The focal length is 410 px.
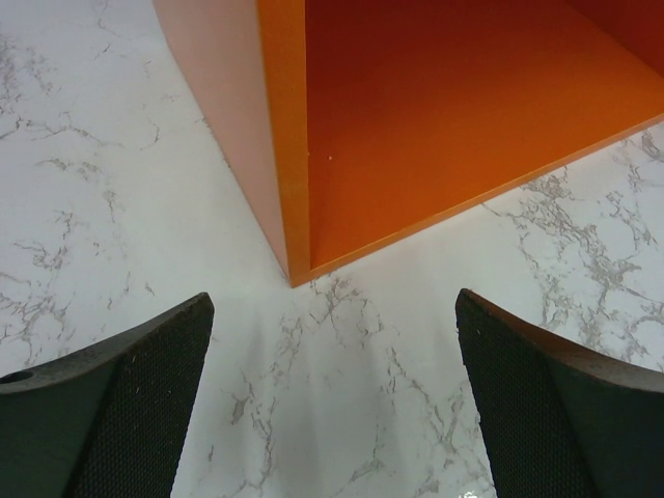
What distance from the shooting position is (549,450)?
0.085 meters

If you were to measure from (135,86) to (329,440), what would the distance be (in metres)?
0.277

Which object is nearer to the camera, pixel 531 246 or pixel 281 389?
pixel 281 389

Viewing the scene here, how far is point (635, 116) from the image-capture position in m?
0.296

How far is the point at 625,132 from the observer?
0.291 m

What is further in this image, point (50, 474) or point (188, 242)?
point (188, 242)

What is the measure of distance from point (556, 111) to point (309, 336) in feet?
0.793

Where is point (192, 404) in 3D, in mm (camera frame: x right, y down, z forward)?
(-47, 49, 129)

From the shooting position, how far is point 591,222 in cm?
26.1

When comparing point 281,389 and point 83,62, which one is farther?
point 83,62

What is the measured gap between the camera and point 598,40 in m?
0.338

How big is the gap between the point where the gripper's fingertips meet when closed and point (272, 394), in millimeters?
80

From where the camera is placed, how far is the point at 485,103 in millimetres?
295

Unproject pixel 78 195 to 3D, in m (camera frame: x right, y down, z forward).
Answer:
(-0.161, -0.034, 0.250)

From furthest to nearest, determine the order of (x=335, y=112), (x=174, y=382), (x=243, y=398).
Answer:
(x=335, y=112) > (x=243, y=398) > (x=174, y=382)

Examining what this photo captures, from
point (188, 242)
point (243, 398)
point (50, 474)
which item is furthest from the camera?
point (188, 242)

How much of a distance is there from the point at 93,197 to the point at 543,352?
0.851 ft

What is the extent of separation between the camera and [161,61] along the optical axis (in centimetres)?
31.1

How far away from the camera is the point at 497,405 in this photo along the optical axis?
0.114m

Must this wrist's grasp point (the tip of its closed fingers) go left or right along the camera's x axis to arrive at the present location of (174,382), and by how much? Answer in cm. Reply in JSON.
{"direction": "left", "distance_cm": 4.5}

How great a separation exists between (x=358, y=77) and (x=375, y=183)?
99 mm

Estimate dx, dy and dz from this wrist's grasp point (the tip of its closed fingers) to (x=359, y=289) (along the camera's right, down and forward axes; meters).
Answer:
(0.014, 0.004, 0.081)

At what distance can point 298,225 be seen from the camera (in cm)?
17.4

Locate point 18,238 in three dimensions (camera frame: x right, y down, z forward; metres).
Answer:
(-0.187, -0.007, 0.235)

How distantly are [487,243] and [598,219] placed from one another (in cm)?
8.0

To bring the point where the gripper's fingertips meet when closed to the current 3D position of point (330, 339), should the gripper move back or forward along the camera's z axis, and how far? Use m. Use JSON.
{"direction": "forward", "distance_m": 0.066}

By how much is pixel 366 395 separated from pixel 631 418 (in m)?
0.152
